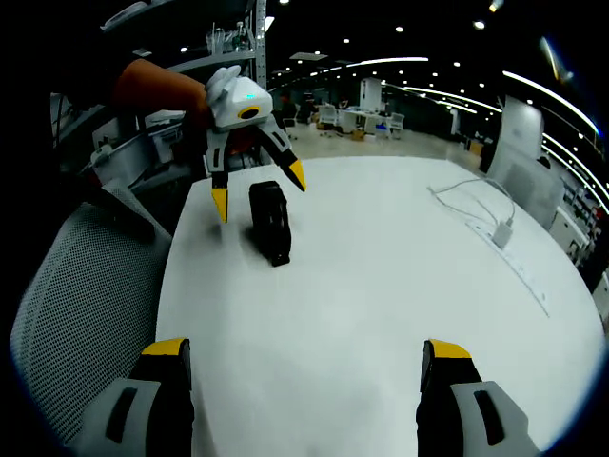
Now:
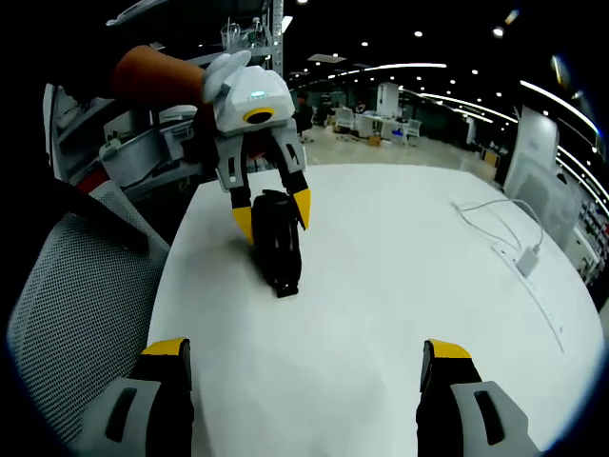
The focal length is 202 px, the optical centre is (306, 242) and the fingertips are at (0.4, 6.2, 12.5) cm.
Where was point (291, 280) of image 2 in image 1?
[284, 251]
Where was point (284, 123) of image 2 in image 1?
[266, 118]
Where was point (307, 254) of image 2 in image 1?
[297, 235]
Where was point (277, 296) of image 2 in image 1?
[272, 266]
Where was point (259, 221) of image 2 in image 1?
[254, 204]
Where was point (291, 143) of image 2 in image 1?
[277, 131]
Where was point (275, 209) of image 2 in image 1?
[267, 193]
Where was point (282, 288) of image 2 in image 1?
[276, 258]
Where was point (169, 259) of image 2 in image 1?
[173, 246]
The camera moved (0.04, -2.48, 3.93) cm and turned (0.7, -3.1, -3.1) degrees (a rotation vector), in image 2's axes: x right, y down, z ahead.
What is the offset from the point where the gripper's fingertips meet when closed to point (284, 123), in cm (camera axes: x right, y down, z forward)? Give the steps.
Same point in image 1: (266, 118)
Lens distortion: too large to triangulate
Depth by eye ≈ 19.2 cm
Right of the camera ≈ -2.5 cm
Down from the camera ≈ -13.1 cm
Offset = (right, down, depth) - fingertips = (-2.5, -13.1, 19.2) - (0.4, 6.2, 12.5) = (-2.9, -19.3, 6.7) cm
Is that point where the fingertips would close? no
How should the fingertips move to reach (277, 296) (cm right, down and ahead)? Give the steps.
Same point in image 1: (272, 266)
Lens distortion: too large to triangulate
Depth by eye ≈ 21.4 cm
Right of the camera ≈ -3.2 cm
Down from the camera ≈ 5.9 cm
Offset = (right, down, depth) - fingertips = (-3.2, 5.9, 21.4) - (0.4, 6.2, 12.5) = (-3.6, -0.3, 8.9) cm
Is that point where the fingertips would close? no
